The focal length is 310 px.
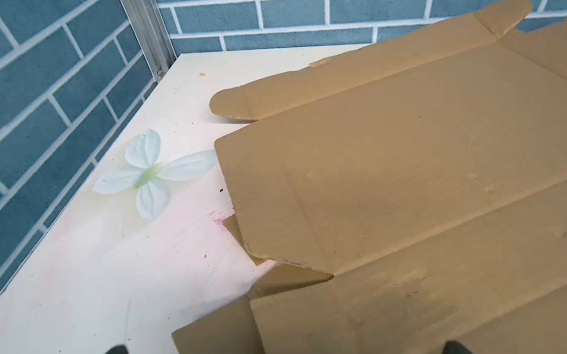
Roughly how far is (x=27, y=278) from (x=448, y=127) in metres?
0.34

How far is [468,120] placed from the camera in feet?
0.87

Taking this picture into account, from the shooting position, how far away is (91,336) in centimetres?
18.9

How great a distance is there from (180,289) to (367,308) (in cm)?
11.7

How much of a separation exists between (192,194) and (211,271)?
0.07 metres

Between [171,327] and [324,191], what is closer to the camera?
[171,327]

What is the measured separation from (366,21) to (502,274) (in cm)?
33.6

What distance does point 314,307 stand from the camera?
6.80 inches

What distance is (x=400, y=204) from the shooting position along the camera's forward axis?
0.720 feet

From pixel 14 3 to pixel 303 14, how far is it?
307 mm

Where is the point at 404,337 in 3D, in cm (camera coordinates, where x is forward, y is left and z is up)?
(16.5, -6.4, -7.9)

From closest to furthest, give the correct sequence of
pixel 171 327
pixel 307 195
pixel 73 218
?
pixel 171 327, pixel 307 195, pixel 73 218

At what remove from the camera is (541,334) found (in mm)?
157

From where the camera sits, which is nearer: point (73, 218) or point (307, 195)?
point (307, 195)

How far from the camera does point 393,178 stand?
0.773 feet

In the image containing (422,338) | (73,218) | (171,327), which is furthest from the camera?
(73,218)

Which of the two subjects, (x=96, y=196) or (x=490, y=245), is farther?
(x=96, y=196)

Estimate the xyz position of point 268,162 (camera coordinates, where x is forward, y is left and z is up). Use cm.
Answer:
(25.5, 1.3, 1.0)

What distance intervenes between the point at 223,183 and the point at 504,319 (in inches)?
8.02

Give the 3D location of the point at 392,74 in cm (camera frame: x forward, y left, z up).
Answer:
(32.0, -11.2, 9.7)

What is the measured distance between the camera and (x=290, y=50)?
404 mm

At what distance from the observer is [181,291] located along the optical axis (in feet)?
0.66

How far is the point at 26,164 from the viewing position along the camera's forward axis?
295 mm
